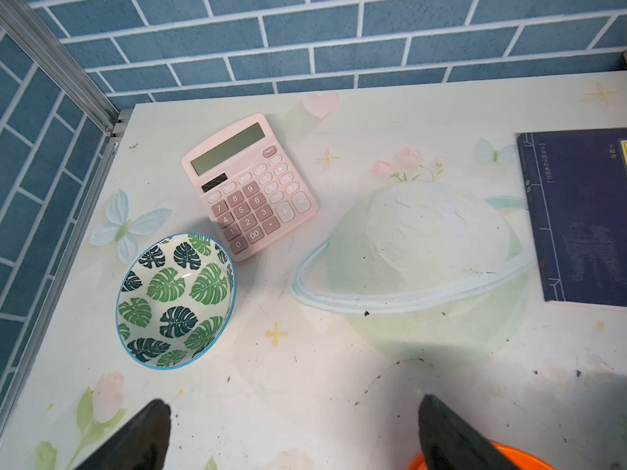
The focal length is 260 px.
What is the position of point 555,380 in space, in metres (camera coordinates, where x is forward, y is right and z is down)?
(0.239, 0.208, 0.118)

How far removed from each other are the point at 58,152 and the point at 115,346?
31.1cm

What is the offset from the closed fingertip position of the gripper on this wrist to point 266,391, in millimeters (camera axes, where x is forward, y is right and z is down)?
(155, -39, 87)

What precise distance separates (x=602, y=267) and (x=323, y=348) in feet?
0.883

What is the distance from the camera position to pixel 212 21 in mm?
346

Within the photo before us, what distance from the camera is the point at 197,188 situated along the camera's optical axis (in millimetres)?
317

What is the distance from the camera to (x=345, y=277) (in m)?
0.286

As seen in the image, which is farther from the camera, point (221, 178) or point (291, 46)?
point (291, 46)

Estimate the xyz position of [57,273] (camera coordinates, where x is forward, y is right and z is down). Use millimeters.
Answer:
(361, -384, 53)

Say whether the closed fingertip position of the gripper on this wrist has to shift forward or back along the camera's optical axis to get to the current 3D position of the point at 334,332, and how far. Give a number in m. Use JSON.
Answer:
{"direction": "forward", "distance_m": 0.173}

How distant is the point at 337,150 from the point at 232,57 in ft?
0.662

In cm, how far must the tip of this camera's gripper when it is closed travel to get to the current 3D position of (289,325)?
18.2

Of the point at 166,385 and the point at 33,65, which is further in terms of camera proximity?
the point at 33,65

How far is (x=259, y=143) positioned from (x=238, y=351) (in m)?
0.230

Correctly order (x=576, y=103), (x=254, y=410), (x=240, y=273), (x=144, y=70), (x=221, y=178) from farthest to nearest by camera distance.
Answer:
(x=144, y=70), (x=576, y=103), (x=221, y=178), (x=240, y=273), (x=254, y=410)

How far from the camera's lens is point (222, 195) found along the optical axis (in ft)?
1.029

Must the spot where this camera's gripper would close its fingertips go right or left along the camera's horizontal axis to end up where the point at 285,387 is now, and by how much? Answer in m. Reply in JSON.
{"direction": "left", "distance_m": 0.020}

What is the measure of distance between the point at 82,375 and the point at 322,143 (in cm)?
38.3

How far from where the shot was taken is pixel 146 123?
41.0 centimetres

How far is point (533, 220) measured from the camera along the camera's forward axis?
291 millimetres

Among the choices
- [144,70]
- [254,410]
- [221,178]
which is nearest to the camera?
[254,410]

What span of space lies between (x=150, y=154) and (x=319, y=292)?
0.319 m

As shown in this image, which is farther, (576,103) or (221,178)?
(576,103)

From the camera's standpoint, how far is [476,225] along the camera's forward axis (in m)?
0.299

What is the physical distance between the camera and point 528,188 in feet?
1.007

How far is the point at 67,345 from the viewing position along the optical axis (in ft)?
0.914

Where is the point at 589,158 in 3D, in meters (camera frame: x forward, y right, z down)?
(0.312, 0.292, -0.075)
